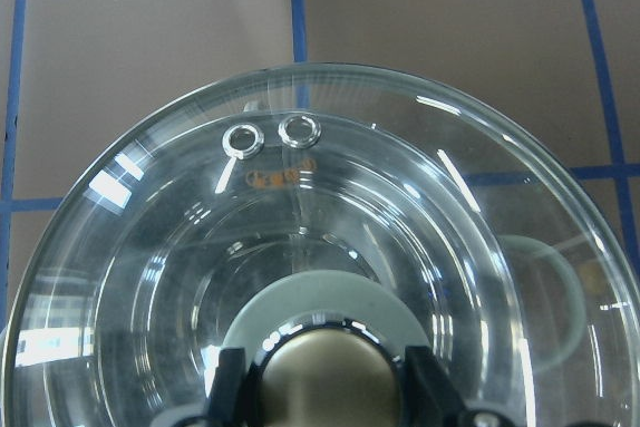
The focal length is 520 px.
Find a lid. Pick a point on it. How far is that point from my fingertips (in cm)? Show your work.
Where the fingertips would meet: at (324, 375), depth ≈ 16.0 cm
Lid: at (143, 297), depth ≈ 21.8 cm
Ahead = object depth − fingertip depth = 21.8 − 16.0 = 5.8 cm
Right of the fingertips ≈ -7.3 cm
Down from the fingertips ≈ -1.1 cm
Straight-line distance = √(ahead² + right² + down²) = √(5.8² + (-7.3)² + (-1.1)²) = 9.4 cm
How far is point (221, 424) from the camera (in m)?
0.114
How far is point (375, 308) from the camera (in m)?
0.175
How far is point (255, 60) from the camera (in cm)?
42.7
